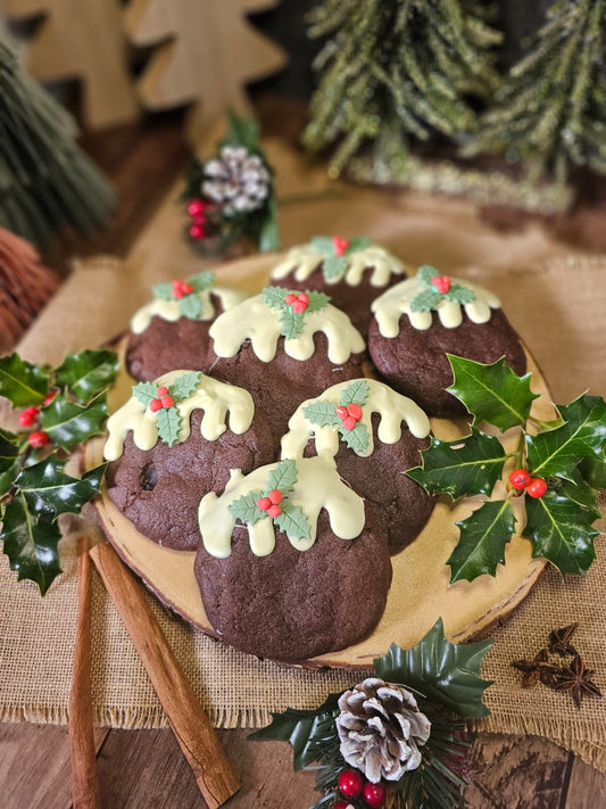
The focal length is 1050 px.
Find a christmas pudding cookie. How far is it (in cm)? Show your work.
Position in the image: (290, 562)
Edges: (254, 471), (326, 651)
Size in the image = √((326 − 254)² + (651 − 471)²) = 194 px
True size ≈ 8.0 cm
Depth = focal length × true size / size in the image = 1050 × 8.0 / 194 = 43.3 cm
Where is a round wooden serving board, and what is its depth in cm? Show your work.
Position in the image: (411, 567)
Edges: (86, 464), (526, 591)
Size in the image = √((526 − 86)² + (591 − 464)²) = 458 px
True size ≈ 19.7 cm
Depth = focal length × true size / size in the image = 1050 × 19.7 / 458 = 45.2 cm
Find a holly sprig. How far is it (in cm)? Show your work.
Position in the image: (274, 503)
Edges: (242, 495), (306, 516)
Size in the image = √((306 − 242)² + (516 − 495)²) = 67 px
True size ≈ 2.8 cm
Depth = focal length × true size / size in the image = 1050 × 2.8 / 67 = 43.9 cm
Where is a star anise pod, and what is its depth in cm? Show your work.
Position in the image: (577, 680)
Edges: (565, 666), (590, 695)
Size in the image = √((590 − 565)² + (695 − 666)²) = 38 px
True size ≈ 1.7 cm
Depth = focal length × true size / size in the image = 1050 × 1.7 / 38 = 47.0 cm
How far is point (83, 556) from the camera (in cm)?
48.7
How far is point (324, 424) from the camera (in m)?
0.459
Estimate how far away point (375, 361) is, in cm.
49.3
